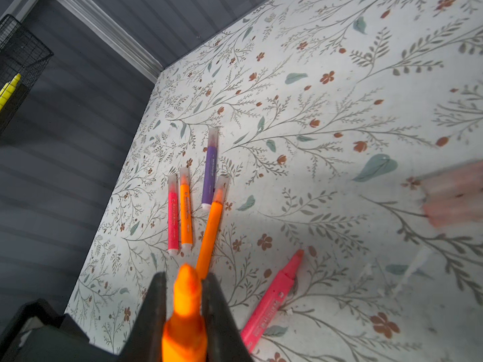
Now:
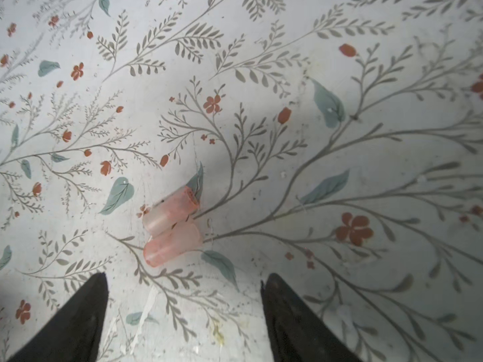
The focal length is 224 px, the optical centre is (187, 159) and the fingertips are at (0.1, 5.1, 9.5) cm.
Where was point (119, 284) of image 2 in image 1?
[376, 238]
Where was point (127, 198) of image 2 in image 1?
[387, 170]
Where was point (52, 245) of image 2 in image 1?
[296, 199]
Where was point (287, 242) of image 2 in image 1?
out of view
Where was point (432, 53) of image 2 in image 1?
out of view
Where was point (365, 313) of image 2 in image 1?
out of view
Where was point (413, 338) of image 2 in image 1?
out of view
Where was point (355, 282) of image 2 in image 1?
out of view
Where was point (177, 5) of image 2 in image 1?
[462, 13]
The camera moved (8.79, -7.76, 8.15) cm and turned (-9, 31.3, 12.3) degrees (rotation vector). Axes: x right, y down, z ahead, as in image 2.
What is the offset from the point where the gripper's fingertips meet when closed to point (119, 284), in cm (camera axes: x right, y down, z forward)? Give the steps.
Same point in image 1: (376, 238)
Lens distortion: small
Without the rotation = (376, 238) rotated by (9, -31.3, -12.3) degrees = (226, 166)
Parallax in y = 166 - 284 = -118 px
Pixels from centre = 166 - 159 = 7 px
Depth = (focal length * move down - pixels from centre * move ahead) / parallax = (224 * (-7.76) - 7 * 8.15) / (-118) = (-1738.24 - 57.05) / (-118) = -1795.29 / (-118) = 15.2 cm
Right of the camera: about -4.6 cm
Down from the camera: about 7.9 cm
From the fingertips = (right, down, depth) - fingertips = (-4.6, 7.9, 15.2) - (0.1, 5.1, 9.5) = (-4.7, 2.8, 5.7) cm
Between the fingers? no
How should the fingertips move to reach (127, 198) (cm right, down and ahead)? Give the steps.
Same point in image 1: (387, 170)
Lens distortion: small
Without the rotation = (387, 170) rotated by (9, -31.3, -12.3) degrees = (225, 114)
Parallax in x = 225 - 127 = 98 px
Pixels from centre = 225 - 187 = 38 px
Depth = (focal length * move right - pixels from centre * move ahead) / parallax = (224 * 8.79 - 38 * 8.15) / 98 = (1968.96 - 309.7) / 98 = 1659.26 / 98 = 16.9 cm
Right of the camera: about -4.6 cm
Down from the camera: about 2.7 cm
From the fingertips = (right, down, depth) - fingertips = (-4.6, 2.7, 16.9) - (0.1, 5.1, 9.5) = (-4.7, -2.4, 7.4) cm
Between the fingers? no
